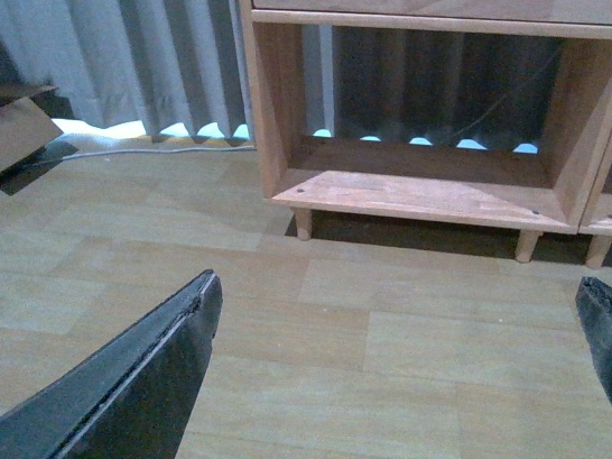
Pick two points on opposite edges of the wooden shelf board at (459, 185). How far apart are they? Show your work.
True size ~ 55.4 cm
Edge pixels: (287, 169), (553, 194)
Size in pixels = sqrt((553 - 287)**2 + (194 - 169)**2) = 267 px
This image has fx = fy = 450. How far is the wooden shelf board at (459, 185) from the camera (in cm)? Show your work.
Distance = focal length * true size / size in pixels = 450 * 55.4 / 267 = 93.4 cm
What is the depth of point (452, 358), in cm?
71.1
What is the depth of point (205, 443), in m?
0.599
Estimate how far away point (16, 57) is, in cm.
113.3
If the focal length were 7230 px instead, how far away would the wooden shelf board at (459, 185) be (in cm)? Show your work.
Distance = focal length * true size / size in pixels = 7230 * 55.4 / 267 = 1500.2 cm
